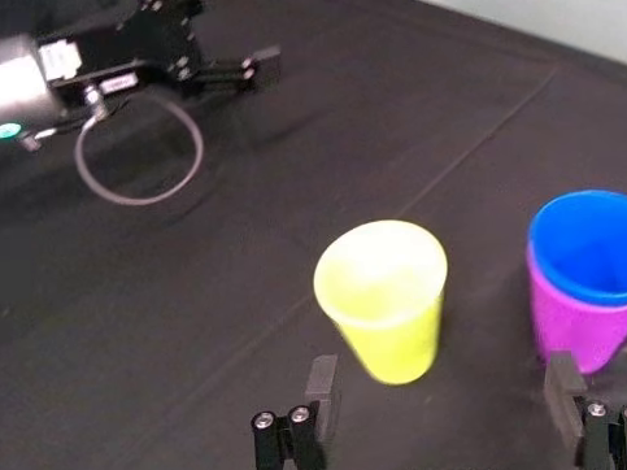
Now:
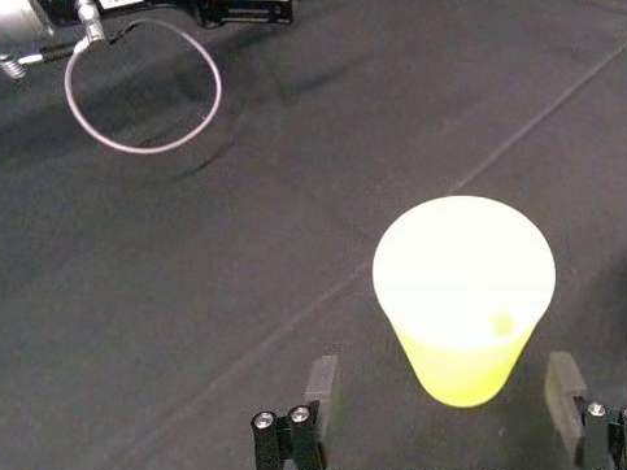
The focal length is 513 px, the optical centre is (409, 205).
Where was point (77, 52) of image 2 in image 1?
[85, 128]
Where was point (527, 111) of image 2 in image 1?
[457, 148]
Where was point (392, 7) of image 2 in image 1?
[347, 65]
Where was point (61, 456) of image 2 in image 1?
[87, 445]
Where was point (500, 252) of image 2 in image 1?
[413, 260]
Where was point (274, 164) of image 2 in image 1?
[249, 205]
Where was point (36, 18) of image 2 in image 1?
[53, 105]
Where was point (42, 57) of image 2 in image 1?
[54, 131]
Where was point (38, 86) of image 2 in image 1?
[50, 153]
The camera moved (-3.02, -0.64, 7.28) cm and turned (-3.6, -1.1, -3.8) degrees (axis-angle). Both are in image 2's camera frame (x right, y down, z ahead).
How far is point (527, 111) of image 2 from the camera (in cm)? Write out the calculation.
Match in image 1: (457, 148)
Lens distortion: small
Without the rotation = (457, 148) rotated by (3.6, 1.1, 3.8) degrees = (472, 119)
Disparity in x = 472 - 527 = -55 px
Pixels from centre = 472 - 409 = 63 px
Depth = (focal length * move right - pixels from centre * move ahead) / disparity = (513 * (-3.02) - 63 * 7.28) / (-55) = (-1549.26 - 458.64) / (-55) = -2007.9 / (-55) = 36.5 cm
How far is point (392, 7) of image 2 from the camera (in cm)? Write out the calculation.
Match in image 1: (347, 65)
Lens distortion: small
Without the rotation = (347, 65) rotated by (3.6, 1.1, 3.8) degrees = (366, 26)
Disparity in x = 366 - 392 = -26 px
Pixels from centre = 366 - 409 = -43 px
Depth = (focal length * move right - pixels from centre * move ahead) / disparity = (513 * (-3.02) - (-43) * 7.28) / (-26) = (-1549.26 - (-313.04)) / (-26) = -1236.22 / (-26) = 47.5 cm
